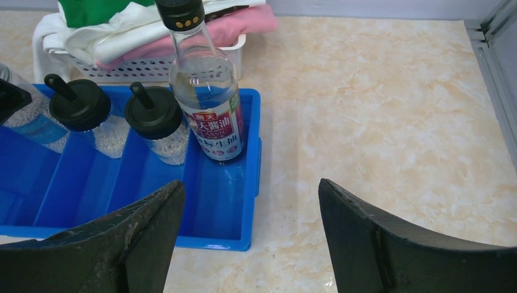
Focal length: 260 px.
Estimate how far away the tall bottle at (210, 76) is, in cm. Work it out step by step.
Actual size ≈ 6.0 cm
Edges: (170, 84), (234, 72)
Size in pixels = √((234 − 170)² + (84 − 72)²) = 65 px
Depth = focal length × actual size ÷ size in pixels = 260 × 6.0 ÷ 65 = 24.0 cm
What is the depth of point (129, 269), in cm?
8.3
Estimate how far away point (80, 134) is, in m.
0.33
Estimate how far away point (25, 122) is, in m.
0.32
